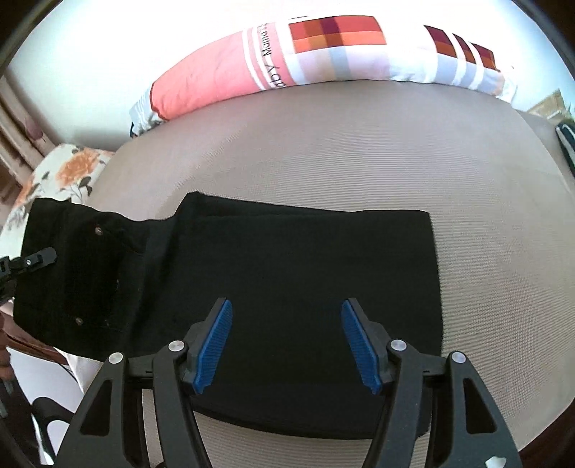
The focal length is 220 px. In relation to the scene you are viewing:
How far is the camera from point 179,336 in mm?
188

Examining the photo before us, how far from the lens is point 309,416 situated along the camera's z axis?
133 mm

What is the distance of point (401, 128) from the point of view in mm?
255

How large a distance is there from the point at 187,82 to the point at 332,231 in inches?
18.82

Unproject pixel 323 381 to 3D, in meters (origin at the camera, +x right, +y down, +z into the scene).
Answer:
(0.028, 0.105, 0.145)

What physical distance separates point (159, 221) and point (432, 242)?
0.322m

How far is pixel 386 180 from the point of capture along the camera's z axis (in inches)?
8.69

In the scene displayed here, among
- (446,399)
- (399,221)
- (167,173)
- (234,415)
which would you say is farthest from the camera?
(167,173)

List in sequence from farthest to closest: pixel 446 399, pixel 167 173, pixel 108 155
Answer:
pixel 108 155 > pixel 167 173 > pixel 446 399

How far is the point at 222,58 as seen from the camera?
32.4cm

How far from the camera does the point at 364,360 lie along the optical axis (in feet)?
0.253

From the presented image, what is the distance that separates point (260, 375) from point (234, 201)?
0.181m

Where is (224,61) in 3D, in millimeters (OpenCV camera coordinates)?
(-130, -376, 327)

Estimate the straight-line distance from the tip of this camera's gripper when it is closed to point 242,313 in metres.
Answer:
0.075

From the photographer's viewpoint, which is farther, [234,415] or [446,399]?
[234,415]

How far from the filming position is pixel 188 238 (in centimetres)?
23.7

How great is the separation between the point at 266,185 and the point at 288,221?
68 millimetres

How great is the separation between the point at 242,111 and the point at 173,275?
33.4cm

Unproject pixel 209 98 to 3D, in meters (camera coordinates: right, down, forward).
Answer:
(-0.180, -0.337, 0.408)

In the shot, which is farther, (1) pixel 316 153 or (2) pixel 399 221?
(1) pixel 316 153

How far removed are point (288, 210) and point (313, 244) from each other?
49 millimetres

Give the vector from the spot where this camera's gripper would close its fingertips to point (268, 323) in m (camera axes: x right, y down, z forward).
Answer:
(-0.017, 0.030, 0.048)

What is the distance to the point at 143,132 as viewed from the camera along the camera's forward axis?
0.499 metres

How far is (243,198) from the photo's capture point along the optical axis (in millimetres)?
257

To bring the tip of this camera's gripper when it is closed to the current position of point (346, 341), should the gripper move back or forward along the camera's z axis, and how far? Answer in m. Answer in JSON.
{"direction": "forward", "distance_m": 0.027}

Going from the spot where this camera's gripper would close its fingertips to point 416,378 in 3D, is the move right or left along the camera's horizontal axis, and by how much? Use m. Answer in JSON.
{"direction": "right", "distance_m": 0.042}

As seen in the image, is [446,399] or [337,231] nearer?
[446,399]
